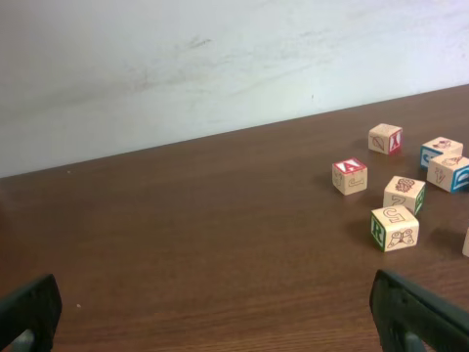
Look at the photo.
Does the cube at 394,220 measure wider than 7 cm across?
no
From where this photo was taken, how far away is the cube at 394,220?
29.2 cm
